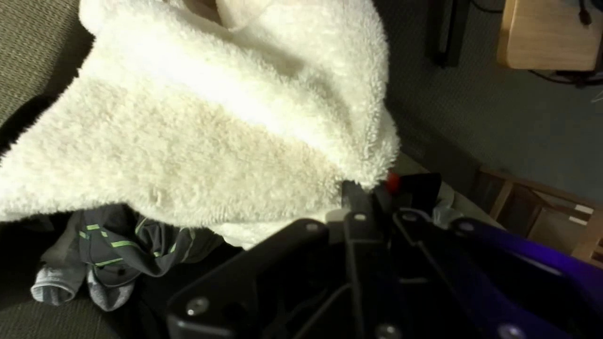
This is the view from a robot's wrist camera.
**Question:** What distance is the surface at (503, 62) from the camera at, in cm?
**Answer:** 52.2

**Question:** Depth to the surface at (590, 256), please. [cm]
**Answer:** 152.9

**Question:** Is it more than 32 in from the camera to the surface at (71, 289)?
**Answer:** no

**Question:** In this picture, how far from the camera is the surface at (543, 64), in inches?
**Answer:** 21.9

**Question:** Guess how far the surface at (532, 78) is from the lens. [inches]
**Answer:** 74.9

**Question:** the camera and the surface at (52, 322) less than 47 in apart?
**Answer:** yes

